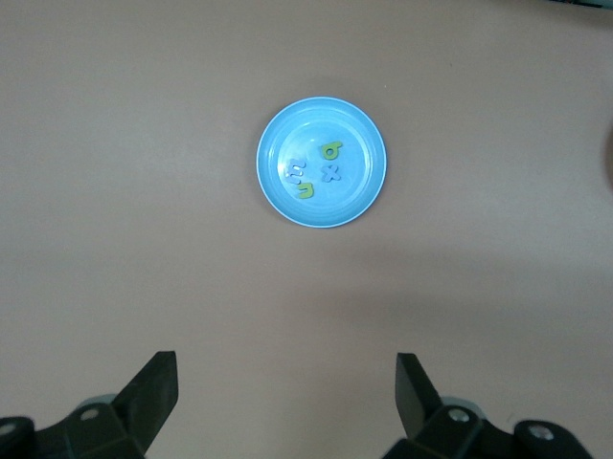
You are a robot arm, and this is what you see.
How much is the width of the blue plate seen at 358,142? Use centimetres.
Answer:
20.1 centimetres, roughly.
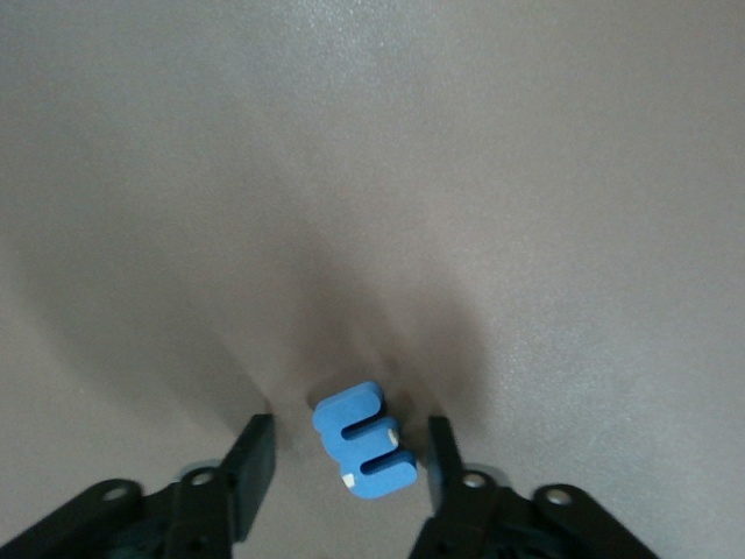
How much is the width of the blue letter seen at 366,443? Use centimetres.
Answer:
2.5 centimetres, roughly.
